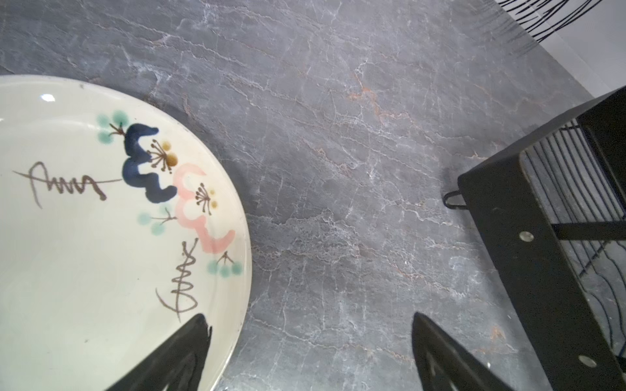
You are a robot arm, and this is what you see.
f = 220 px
Straight-line range from the fingertips to the dish rack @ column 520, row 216: 182 millimeters.
